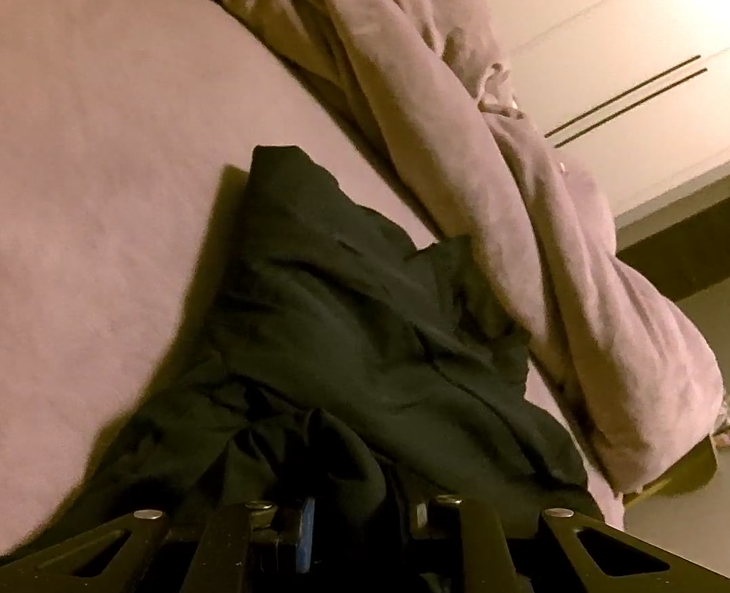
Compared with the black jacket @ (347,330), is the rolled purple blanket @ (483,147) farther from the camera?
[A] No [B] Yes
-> B
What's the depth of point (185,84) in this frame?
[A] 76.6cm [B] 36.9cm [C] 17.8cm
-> B
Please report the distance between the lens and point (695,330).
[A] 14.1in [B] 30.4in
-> B
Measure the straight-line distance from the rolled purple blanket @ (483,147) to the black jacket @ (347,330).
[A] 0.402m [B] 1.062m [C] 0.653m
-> A
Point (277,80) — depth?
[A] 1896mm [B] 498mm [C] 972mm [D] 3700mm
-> B
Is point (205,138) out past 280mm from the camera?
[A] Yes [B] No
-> A
